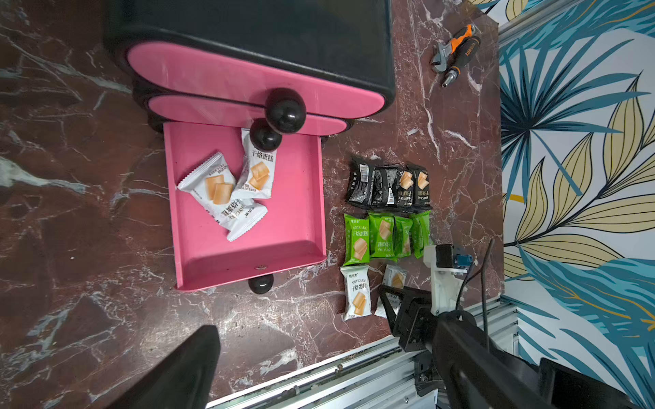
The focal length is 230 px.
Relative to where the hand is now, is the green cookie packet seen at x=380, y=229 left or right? Looks like right.
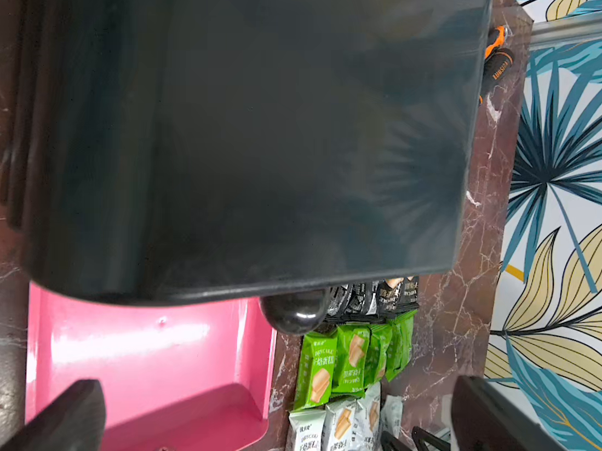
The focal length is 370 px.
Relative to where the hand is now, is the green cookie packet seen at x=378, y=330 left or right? Looks like right.
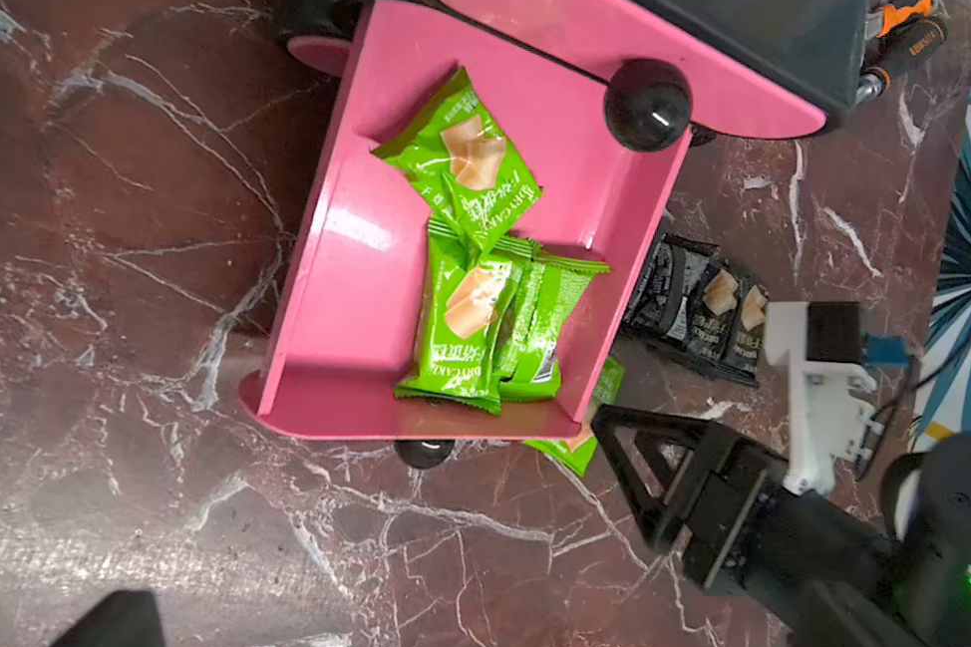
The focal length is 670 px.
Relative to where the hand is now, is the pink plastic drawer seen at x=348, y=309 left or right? Looks like left.
